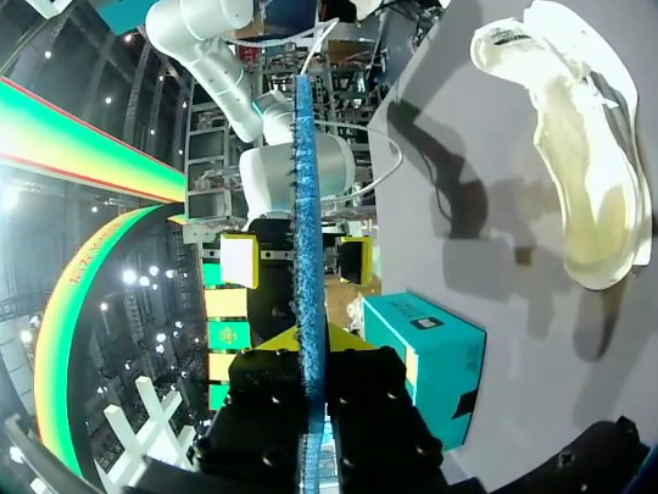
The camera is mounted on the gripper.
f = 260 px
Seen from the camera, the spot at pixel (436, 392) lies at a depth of 366 mm.
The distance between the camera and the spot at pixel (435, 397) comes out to 366 mm.
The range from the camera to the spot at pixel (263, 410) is 67 mm.
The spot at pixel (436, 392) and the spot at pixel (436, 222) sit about 354 mm from each other.
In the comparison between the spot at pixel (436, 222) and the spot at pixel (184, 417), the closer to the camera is the spot at pixel (436, 222).
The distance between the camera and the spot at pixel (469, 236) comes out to 419 mm.
